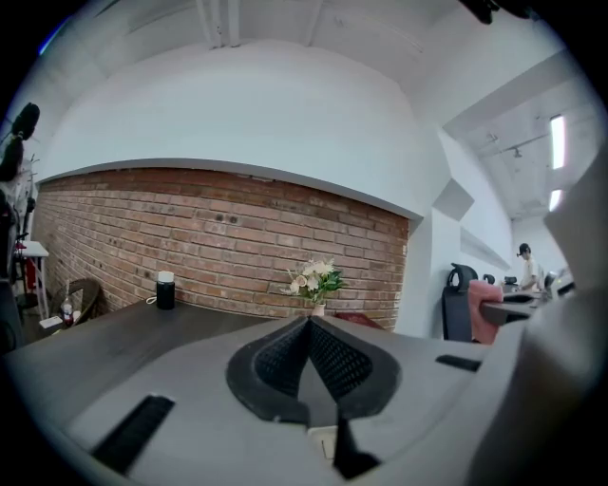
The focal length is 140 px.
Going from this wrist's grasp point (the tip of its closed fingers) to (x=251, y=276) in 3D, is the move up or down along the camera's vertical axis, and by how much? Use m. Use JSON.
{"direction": "down", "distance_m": 0.103}

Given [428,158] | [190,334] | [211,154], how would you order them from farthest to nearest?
1. [428,158]
2. [211,154]
3. [190,334]

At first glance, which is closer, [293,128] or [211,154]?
[211,154]

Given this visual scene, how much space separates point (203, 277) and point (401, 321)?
1.192 meters

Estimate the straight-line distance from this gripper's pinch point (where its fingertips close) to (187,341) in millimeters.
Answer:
504

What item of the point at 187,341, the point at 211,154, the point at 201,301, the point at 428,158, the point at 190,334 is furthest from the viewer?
the point at 428,158

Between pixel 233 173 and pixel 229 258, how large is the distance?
1.434 ft

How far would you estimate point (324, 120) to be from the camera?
2.042 feet

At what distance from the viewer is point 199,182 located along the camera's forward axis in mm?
607

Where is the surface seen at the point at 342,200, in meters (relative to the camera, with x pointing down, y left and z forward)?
(-0.243, -0.203, 0.769)

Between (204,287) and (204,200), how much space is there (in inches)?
16.83

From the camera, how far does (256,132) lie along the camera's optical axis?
1.786ft

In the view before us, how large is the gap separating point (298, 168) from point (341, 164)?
21.4cm

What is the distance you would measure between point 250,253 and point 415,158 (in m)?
1.223

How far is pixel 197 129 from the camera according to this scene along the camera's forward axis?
18.87 inches

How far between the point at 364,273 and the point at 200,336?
81.3cm

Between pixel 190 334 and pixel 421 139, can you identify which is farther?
pixel 421 139

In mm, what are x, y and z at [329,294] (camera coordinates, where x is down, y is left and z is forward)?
(268, -120, 722)

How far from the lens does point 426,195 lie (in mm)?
740

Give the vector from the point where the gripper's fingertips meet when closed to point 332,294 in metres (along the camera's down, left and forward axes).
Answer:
(0.216, -0.128, 0.616)

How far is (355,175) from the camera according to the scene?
2.105 ft

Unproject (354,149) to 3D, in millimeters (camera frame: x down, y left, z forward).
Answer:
(-499, -255, 650)

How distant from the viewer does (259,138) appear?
0.547 meters

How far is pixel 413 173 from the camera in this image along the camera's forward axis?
0.744m

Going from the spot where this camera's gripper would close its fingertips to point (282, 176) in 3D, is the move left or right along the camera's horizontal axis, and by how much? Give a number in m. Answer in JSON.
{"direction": "left", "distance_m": 0.116}

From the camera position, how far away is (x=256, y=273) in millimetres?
651

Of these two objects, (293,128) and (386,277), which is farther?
(386,277)
